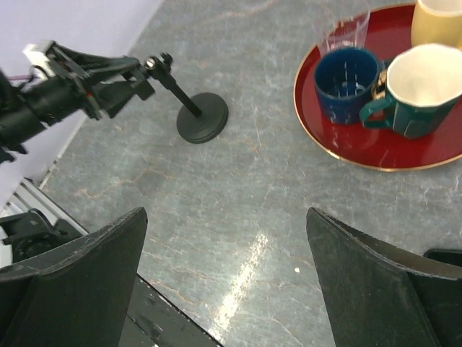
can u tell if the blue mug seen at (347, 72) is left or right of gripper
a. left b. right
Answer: b
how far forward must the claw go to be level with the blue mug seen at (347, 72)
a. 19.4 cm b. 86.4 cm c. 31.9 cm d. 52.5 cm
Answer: c
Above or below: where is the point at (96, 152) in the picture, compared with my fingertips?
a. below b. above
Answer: b
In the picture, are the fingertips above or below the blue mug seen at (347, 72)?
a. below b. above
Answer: a
